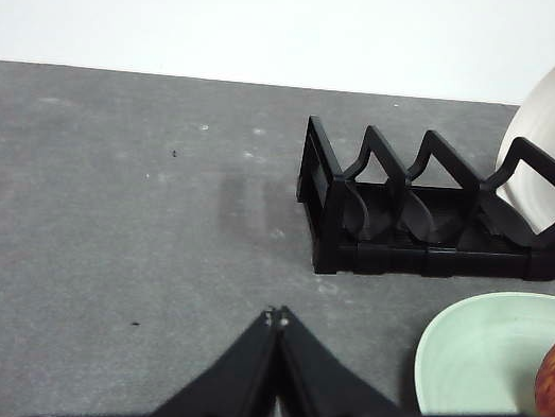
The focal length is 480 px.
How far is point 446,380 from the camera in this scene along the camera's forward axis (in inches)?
10.43

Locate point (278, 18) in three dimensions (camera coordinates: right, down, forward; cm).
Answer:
(0.1, -26.8, 69.3)

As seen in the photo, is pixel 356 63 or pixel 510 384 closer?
pixel 510 384

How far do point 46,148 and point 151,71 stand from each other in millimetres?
289

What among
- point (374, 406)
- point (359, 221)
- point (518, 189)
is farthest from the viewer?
point (518, 189)

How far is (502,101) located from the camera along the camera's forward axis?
792mm

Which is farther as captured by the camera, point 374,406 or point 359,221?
point 359,221

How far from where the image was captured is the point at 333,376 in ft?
0.293

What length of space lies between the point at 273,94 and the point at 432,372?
1.679 feet

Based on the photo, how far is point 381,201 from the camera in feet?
1.377

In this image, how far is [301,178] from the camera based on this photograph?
1.429 feet

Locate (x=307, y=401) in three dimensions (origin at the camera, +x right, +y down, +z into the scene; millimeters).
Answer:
(5, 33, 82)

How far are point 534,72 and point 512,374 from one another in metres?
0.637

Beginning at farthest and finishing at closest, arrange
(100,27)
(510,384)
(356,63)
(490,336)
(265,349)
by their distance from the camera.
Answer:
(356,63) > (100,27) > (490,336) > (510,384) > (265,349)

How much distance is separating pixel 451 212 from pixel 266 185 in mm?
170

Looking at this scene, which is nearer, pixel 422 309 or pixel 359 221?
pixel 422 309

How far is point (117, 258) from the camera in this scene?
335 millimetres

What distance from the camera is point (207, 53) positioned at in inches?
28.00

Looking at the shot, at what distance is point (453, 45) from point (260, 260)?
0.550 metres

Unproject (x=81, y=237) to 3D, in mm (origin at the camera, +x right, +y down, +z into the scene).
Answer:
(-143, 21, 351)

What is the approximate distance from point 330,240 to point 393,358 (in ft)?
0.302

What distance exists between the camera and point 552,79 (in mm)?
449

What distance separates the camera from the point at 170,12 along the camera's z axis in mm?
678
